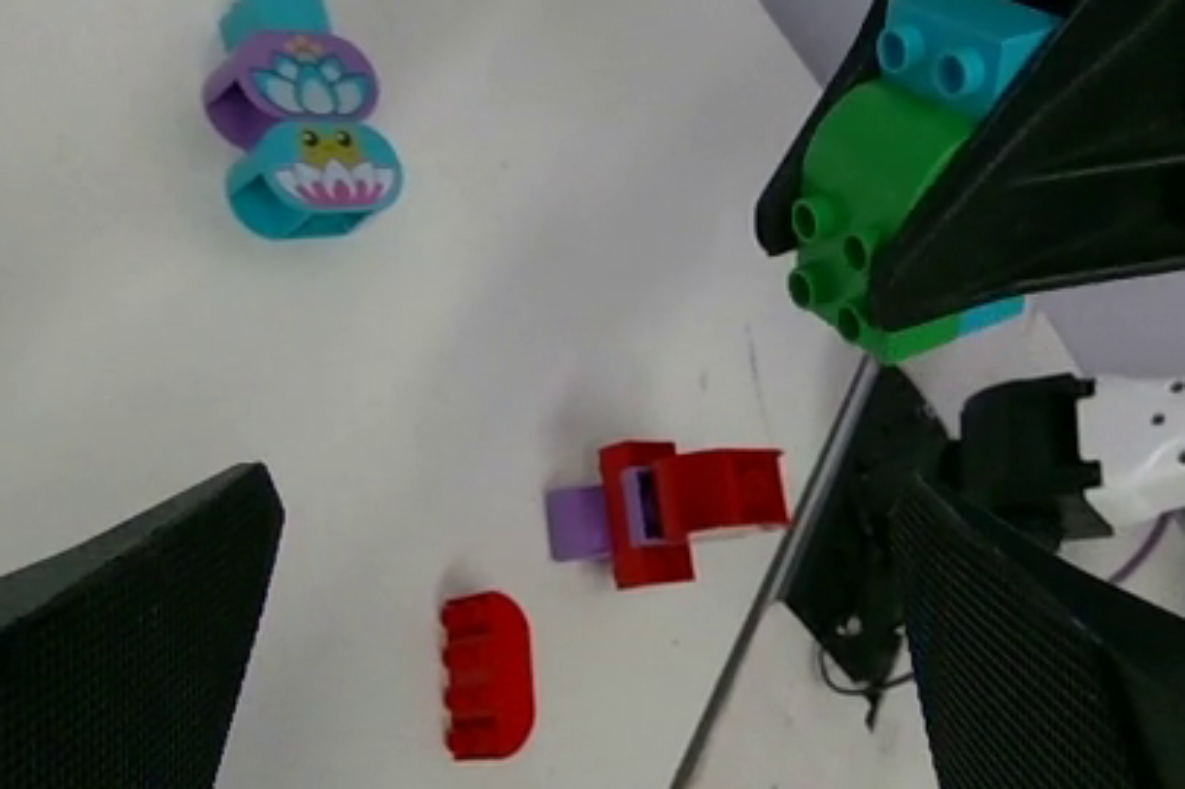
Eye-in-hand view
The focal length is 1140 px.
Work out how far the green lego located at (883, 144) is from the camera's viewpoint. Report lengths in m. 0.217 meters.
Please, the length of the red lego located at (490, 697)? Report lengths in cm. 6.2 centimeters.
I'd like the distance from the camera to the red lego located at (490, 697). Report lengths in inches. 17.1 inches.
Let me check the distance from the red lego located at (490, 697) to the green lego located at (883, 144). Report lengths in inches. 11.6 inches.
